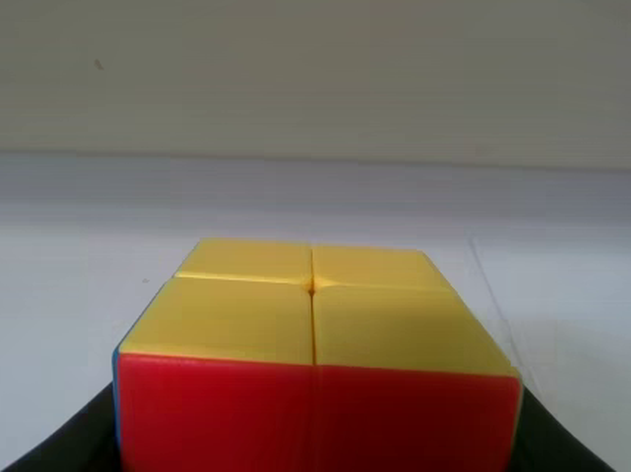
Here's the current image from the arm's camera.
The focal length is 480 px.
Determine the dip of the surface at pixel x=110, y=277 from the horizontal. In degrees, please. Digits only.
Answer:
0
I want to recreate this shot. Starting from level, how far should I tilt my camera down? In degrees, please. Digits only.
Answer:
38
